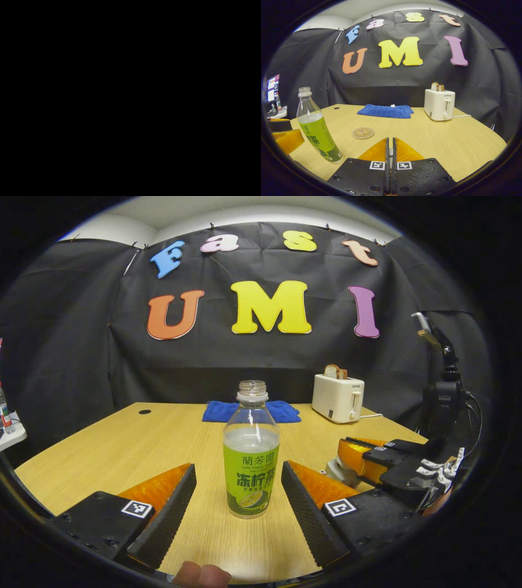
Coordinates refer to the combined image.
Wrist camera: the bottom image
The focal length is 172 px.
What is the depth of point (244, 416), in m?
0.159
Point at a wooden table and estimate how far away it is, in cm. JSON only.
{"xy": [134, 446], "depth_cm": 34.4}
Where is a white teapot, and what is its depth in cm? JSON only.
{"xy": [335, 469], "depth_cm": 19.6}
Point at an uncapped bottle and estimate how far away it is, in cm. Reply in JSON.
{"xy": [250, 451], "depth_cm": 14.5}
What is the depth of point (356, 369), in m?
0.624
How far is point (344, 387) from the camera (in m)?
0.438
